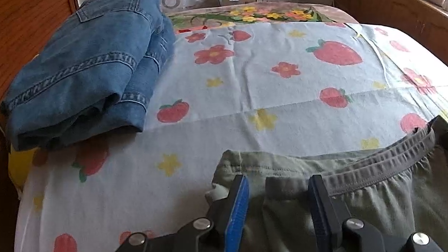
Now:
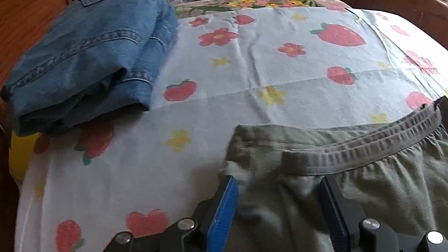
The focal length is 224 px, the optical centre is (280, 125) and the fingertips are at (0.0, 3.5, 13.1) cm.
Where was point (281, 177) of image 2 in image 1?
[266, 201]
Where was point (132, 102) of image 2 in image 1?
[125, 124]
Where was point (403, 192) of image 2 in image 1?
[388, 223]
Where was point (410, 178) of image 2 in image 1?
[398, 207]
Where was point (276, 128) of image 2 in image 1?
[264, 155]
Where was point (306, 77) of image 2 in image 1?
[299, 99]
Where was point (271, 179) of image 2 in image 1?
[257, 203]
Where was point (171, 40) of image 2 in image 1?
[167, 57]
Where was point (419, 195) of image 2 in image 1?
[405, 225]
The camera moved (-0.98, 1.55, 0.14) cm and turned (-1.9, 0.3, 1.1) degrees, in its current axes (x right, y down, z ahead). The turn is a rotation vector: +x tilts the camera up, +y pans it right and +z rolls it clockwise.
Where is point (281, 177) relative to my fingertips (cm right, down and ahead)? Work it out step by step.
Same point in image 1: (266, 201)
Lens distortion: too large to triangulate
Depth by eye ≈ 12.8 cm
Right of the camera = (x - centre x) · depth / focal length = (281 - 280) · 12.8 / 224 = 0.1 cm
Down from the camera = (y - centre y) · depth / focal length = (177 - 125) · 12.8 / 224 = 3.0 cm
Offset = (right, down, depth) - fingertips = (0.1, 3.0, 12.8) - (0.0, 3.5, 13.1) = (0.1, -0.5, -0.3) cm
Between the fingers? yes
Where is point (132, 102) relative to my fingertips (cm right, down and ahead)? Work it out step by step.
Same point in image 1: (125, 124)
Lens distortion: too large to triangulate
Depth by eye ≈ 15.5 cm
Right of the camera ≈ -12.3 cm
Down from the camera ≈ -1.9 cm
Offset = (right, down, depth) - fingertips = (-12.3, -1.9, 15.5) - (0.0, 3.5, 13.1) = (-12.3, -5.4, 2.4) cm
Between the fingers? no
